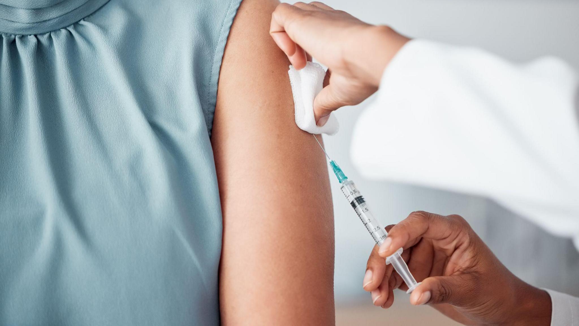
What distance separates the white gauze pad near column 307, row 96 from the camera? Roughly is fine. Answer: about 49 cm
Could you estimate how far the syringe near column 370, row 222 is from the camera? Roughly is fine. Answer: about 48 cm
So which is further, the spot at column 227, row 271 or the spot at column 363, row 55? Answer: the spot at column 227, row 271
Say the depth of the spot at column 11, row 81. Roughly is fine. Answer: about 48 cm
